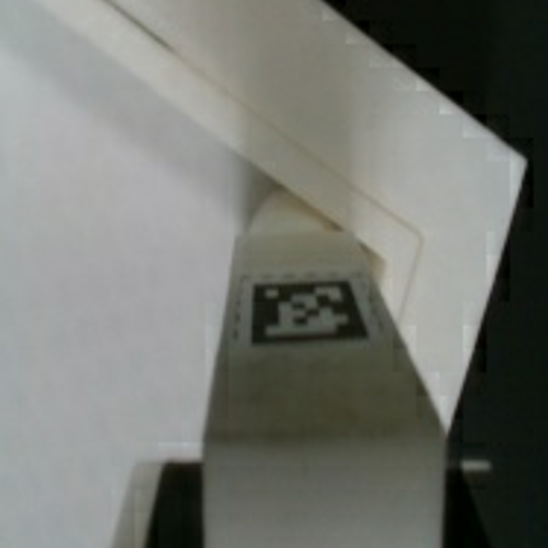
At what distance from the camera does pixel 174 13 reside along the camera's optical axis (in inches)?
4.38

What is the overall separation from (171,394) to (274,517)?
0.329 feet

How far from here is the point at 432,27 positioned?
13.7cm

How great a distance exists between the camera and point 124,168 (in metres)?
0.14

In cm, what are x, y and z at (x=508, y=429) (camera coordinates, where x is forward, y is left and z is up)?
(15.8, -8.0, -3.0)

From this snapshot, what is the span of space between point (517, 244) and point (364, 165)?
0.06 m

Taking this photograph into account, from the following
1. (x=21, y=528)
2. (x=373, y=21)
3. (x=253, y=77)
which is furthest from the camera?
(x=21, y=528)

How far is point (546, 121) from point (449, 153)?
4.8 centimetres

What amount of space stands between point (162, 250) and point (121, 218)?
1.4 centimetres

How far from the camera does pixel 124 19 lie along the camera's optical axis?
112 mm

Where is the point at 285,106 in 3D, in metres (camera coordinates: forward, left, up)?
(0.115, -0.003, 0.023)

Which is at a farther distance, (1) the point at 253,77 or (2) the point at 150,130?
(2) the point at 150,130

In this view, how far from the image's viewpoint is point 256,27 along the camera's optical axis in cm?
11.2

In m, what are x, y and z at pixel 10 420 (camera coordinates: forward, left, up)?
(0.156, 0.087, -0.027)

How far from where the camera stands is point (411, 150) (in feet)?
0.38

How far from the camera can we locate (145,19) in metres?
0.11

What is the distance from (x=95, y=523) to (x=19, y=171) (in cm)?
7.0

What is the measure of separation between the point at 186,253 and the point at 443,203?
0.08 m

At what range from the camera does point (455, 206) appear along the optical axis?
119 mm

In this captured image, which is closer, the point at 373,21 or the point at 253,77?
the point at 253,77

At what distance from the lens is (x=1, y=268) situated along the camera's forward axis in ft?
0.48

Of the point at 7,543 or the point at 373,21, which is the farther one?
the point at 7,543

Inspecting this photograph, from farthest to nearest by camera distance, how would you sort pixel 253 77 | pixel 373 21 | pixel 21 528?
pixel 21 528 > pixel 373 21 > pixel 253 77
